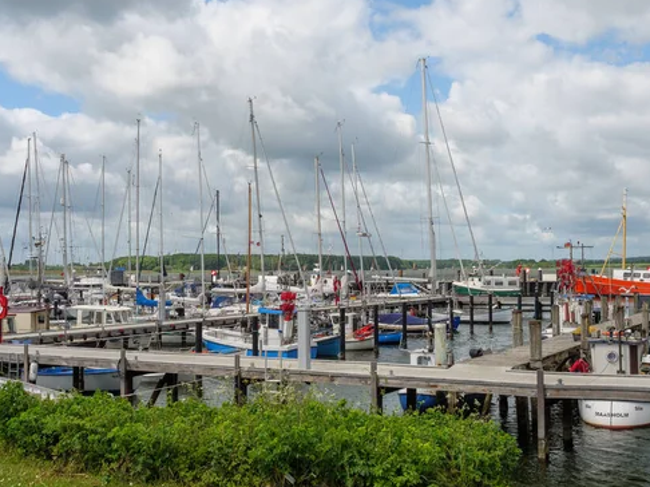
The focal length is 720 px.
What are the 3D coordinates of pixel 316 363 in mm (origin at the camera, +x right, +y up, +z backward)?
(-306, -4230, -25531)

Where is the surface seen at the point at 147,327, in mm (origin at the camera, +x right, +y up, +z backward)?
(-11614, -5484, -47405)

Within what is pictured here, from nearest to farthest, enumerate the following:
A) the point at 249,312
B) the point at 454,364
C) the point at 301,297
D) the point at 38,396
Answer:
1. the point at 38,396
2. the point at 454,364
3. the point at 249,312
4. the point at 301,297

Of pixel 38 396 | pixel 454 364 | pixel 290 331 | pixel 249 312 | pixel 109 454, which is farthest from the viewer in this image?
pixel 249 312

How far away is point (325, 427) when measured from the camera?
13.4 metres

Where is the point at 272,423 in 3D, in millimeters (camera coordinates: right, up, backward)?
(-977, -3329, -13404)

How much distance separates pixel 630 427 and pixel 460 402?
253 inches

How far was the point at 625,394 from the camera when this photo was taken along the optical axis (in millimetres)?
18915

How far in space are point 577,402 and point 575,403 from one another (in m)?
0.17

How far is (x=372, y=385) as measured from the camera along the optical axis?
21.0 metres

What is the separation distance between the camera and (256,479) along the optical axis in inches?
506

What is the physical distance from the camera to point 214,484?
520 inches

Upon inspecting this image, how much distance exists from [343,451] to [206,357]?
54.7ft

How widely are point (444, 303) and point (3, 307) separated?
45806 mm

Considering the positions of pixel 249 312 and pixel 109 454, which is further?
pixel 249 312

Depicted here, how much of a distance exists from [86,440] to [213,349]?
1307 inches

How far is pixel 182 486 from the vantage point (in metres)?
13.3

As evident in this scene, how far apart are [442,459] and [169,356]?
1768 centimetres

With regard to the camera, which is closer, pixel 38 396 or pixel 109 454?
pixel 109 454

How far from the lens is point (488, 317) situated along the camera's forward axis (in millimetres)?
73952

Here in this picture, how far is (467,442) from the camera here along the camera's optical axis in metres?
12.9

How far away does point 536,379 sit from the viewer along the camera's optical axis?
2064 centimetres

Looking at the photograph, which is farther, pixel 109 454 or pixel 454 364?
pixel 454 364
